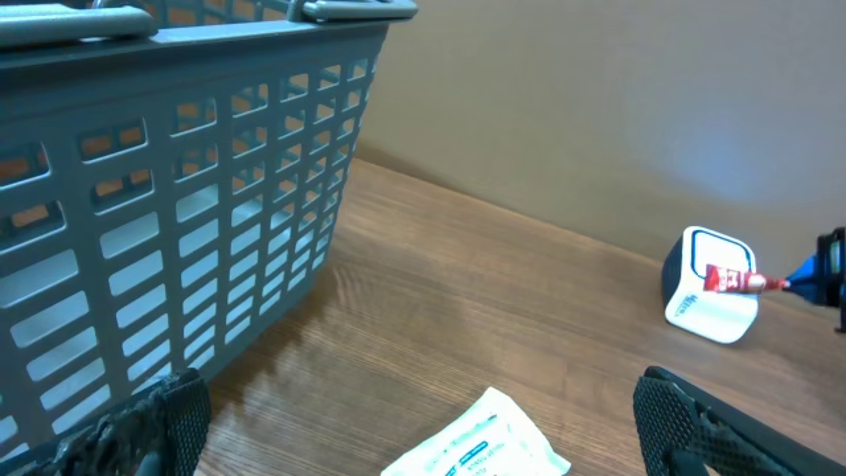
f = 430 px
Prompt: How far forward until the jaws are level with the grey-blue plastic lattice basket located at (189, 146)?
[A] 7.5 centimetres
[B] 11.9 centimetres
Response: [B]

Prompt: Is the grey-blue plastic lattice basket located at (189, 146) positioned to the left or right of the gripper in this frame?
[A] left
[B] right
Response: [A]

